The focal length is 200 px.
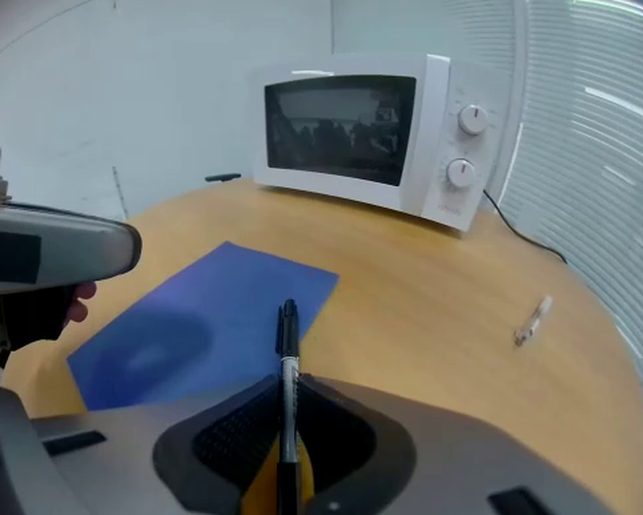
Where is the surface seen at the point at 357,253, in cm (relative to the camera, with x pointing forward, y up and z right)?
(24.0, 0.5, 4.3)

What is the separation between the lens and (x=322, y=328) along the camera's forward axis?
0.146 metres

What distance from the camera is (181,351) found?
0.110m

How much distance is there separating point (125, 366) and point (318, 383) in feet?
0.450

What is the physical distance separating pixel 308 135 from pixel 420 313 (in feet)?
1.104

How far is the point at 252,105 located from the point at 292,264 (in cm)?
36.3

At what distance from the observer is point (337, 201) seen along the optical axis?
39.8 centimetres

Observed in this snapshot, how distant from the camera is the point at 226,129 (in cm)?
115.8

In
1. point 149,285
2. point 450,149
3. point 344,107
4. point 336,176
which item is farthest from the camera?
point 336,176

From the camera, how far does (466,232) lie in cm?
34.1

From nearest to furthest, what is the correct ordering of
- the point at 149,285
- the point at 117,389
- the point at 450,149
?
the point at 117,389, the point at 149,285, the point at 450,149

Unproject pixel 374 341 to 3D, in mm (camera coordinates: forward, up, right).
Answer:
(140, -61, 40)

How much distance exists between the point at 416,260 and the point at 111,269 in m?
0.273

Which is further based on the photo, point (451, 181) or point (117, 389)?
point (451, 181)

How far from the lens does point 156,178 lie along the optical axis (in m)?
1.079

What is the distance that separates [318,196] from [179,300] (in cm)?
34.1

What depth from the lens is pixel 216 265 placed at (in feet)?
0.641

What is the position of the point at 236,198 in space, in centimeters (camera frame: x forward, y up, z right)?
(39.7, 12.8, -17.8)

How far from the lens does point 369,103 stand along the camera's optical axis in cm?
26.9

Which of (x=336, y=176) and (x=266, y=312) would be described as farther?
(x=336, y=176)

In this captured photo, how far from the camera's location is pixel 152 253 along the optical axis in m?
0.212

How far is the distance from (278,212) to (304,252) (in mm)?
134

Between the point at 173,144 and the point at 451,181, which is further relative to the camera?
the point at 173,144
